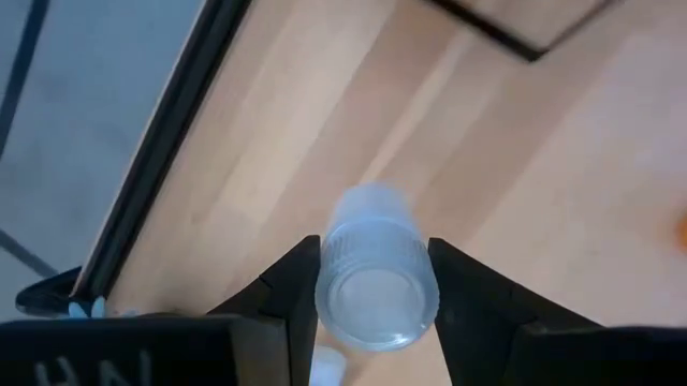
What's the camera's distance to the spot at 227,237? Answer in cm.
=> 30.4 cm
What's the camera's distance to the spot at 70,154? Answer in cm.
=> 135.8 cm
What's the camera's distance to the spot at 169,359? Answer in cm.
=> 3.6 cm
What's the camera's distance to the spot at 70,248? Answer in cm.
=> 143.9 cm
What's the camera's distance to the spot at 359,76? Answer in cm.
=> 25.8 cm
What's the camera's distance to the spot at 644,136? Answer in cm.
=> 22.6 cm
